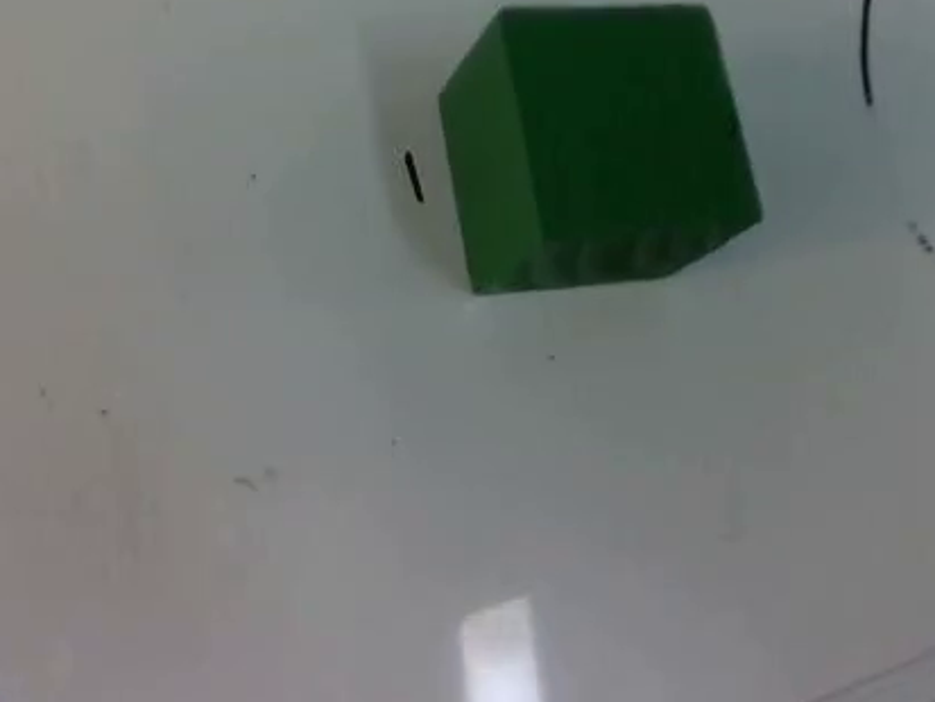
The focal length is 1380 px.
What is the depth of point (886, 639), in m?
0.31
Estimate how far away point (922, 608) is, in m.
0.32
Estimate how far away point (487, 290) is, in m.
0.30
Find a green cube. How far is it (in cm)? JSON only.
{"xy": [598, 143], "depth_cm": 27.5}
